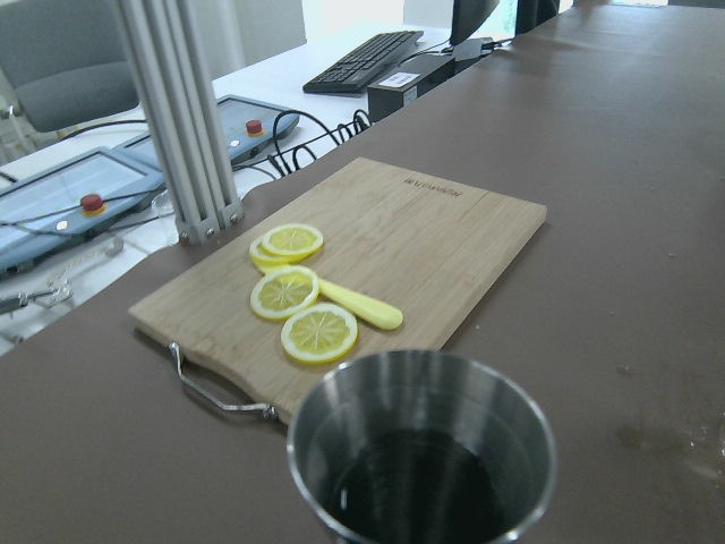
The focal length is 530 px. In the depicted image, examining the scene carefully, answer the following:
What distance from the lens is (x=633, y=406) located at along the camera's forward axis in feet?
1.154

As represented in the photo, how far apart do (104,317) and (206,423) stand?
0.553 feet

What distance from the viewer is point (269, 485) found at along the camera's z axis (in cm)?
32.7

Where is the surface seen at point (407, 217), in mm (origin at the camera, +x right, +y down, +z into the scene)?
(45, -59, 531)

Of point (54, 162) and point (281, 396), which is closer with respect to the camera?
point (281, 396)

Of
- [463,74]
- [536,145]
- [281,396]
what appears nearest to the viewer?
[281,396]

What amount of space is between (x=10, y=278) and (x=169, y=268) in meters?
0.345

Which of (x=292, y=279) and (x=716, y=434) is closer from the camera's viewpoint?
(x=716, y=434)

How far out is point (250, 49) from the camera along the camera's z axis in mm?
2436

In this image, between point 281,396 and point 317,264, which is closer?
point 281,396

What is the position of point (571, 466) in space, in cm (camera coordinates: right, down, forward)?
(12.7, 11.7, 32.2)

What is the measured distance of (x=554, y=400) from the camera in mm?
361

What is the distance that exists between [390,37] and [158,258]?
43.93 inches

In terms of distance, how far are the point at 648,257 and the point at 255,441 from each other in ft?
1.231

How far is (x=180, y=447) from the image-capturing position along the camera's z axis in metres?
0.354

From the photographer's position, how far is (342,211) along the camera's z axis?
1.806 feet

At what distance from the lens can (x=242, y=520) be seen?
310 mm

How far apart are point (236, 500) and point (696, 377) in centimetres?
32.0

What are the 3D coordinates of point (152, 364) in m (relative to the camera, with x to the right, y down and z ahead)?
(-0.167, 0.071, 0.417)

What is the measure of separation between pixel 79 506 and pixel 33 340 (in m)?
0.185

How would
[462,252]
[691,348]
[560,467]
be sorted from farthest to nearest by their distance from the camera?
[462,252], [691,348], [560,467]

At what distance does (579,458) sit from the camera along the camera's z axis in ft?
1.066

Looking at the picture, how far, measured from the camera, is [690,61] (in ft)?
2.914
